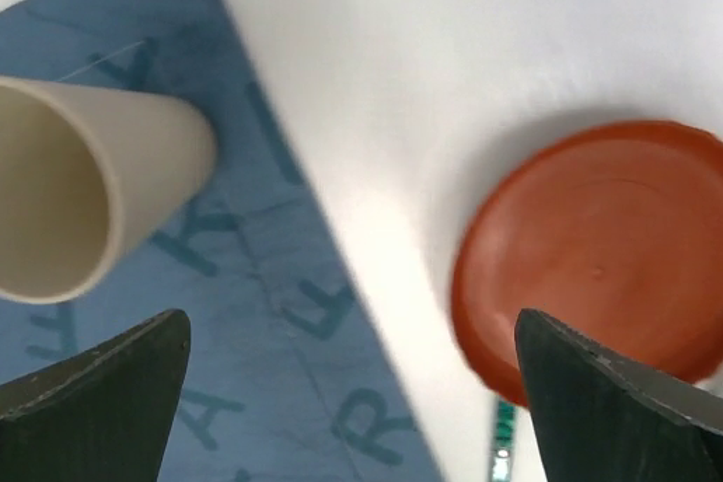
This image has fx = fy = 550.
If you compare how far the orange plate seen at column 634, row 231 and the blue letter-printed placemat seen at column 297, row 456 are from the gripper's fingertips, which one is closer?
orange plate
right or left: which way should the cup be moved, in this photo, to come into line with the gripper?
right
To drag the blue letter-printed placemat seen at column 297, row 456 across to the cup, does it go up or down in the image?
up
